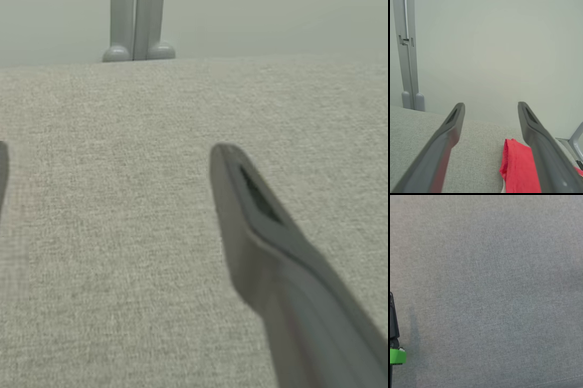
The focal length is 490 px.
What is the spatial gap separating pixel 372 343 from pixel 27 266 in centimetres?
15.2

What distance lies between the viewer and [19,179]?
0.23 m

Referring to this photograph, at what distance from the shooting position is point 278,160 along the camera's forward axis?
0.883ft

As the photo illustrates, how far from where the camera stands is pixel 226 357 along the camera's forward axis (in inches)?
7.07

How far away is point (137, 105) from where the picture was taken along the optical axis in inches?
11.85

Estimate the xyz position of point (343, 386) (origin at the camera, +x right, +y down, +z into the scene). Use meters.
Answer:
(0.017, 0.023, 0.065)

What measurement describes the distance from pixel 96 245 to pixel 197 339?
2.20 inches

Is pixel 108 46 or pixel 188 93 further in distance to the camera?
pixel 108 46

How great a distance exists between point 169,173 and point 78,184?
0.05m

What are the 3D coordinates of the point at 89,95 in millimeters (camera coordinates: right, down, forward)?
(-66, -64, 308)

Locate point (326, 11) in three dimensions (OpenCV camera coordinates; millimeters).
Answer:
(195, -270, 743)

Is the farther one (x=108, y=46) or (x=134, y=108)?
(x=108, y=46)

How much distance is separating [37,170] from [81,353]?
0.335 feet

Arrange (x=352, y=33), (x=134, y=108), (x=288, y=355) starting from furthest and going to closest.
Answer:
(x=352, y=33) > (x=134, y=108) > (x=288, y=355)

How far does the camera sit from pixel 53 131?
0.27 m

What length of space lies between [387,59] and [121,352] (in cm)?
33.9

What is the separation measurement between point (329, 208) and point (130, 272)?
10.0cm

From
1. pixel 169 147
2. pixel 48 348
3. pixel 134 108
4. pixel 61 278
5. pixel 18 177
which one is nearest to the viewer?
pixel 48 348

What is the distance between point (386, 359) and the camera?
0.227ft

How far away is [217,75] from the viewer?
1.148ft

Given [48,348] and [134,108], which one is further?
[134,108]

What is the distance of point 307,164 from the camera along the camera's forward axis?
0.884ft

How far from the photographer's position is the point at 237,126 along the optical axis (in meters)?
0.29
